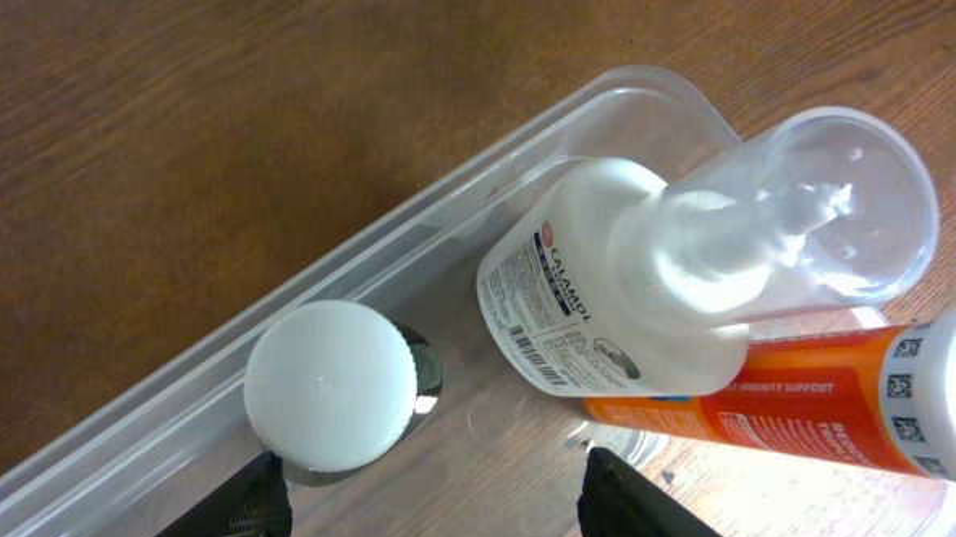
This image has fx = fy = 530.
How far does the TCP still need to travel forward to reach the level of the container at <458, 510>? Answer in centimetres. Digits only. 7.4
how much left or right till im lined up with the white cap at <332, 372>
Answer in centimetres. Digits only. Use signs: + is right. -1.7
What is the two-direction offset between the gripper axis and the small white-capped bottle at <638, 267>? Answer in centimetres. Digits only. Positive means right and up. (4.1, 3.0)
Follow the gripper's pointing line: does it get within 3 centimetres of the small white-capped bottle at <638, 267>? no
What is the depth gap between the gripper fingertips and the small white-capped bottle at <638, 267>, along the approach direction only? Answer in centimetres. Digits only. 2.8
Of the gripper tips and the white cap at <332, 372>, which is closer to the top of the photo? the white cap at <332, 372>
